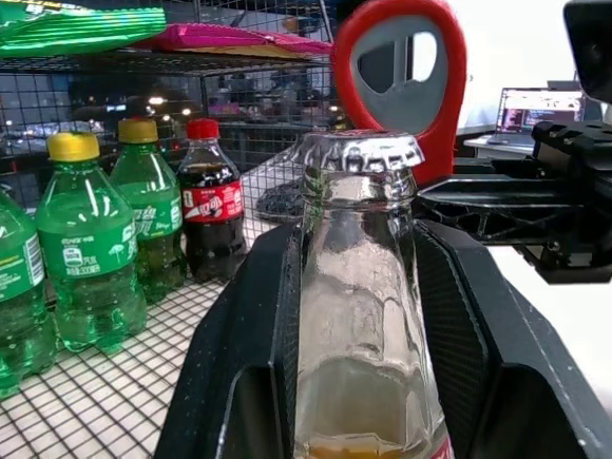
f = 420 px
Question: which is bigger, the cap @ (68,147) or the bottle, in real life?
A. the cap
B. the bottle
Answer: B. the bottle

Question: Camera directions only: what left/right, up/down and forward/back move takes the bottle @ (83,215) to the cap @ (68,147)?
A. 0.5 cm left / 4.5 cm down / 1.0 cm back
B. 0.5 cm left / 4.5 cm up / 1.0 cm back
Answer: B. 0.5 cm left / 4.5 cm up / 1.0 cm back

